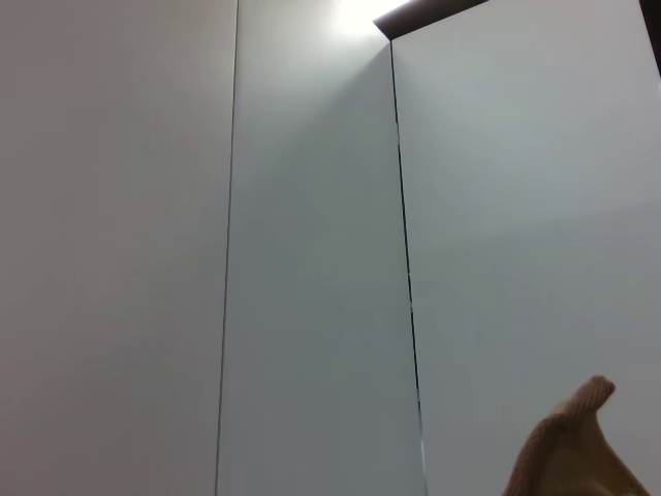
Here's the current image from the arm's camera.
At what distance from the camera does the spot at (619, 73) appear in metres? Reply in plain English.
The scene depth at the spot at (619, 73) is 0.944 metres.

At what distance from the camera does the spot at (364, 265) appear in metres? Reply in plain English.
Seen from the camera, the spot at (364, 265) lies at a depth of 0.927 metres.

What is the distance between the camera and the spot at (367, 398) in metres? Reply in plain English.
From the viewpoint of this photo, the spot at (367, 398) is 0.844 metres away.

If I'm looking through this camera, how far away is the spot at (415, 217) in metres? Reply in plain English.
The z-distance from the camera to the spot at (415, 217) is 1.067 metres.

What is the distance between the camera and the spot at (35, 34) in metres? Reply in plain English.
The picture puts the spot at (35, 34) at a depth of 0.521 metres.

